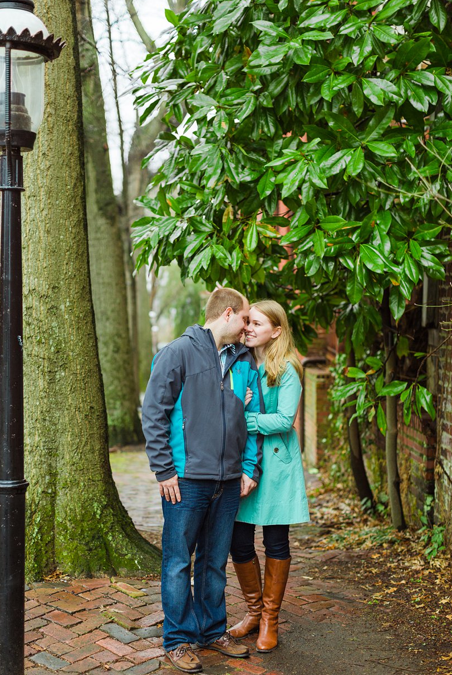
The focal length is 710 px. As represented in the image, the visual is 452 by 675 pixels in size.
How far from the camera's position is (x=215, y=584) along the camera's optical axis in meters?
3.91

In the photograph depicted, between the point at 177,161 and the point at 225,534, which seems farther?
the point at 177,161

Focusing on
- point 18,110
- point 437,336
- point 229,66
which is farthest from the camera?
point 437,336

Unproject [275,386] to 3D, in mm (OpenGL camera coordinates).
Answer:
(279, -276, -4046)

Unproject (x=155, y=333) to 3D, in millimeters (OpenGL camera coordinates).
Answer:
(-5801, 300, -58734)

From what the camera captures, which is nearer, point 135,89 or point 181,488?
point 181,488

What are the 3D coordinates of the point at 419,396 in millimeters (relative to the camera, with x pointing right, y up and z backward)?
(1349, -409, -4980)

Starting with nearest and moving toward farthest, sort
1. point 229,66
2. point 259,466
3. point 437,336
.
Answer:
point 259,466 → point 229,66 → point 437,336

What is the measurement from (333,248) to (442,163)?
77 centimetres

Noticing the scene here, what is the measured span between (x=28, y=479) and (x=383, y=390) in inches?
100

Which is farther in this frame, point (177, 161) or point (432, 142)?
point (177, 161)

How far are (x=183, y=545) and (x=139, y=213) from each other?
14431 mm

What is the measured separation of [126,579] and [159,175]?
9.66 feet

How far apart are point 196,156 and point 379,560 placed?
3401mm

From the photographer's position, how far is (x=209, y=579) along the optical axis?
391cm

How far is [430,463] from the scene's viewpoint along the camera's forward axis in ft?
18.8

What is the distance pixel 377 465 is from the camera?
7179 mm

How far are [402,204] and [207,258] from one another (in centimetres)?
132

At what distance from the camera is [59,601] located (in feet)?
14.4

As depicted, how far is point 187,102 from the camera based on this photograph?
16.8ft

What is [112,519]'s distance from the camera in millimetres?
5001

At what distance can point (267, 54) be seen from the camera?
4.08 m

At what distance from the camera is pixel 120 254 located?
12.4m
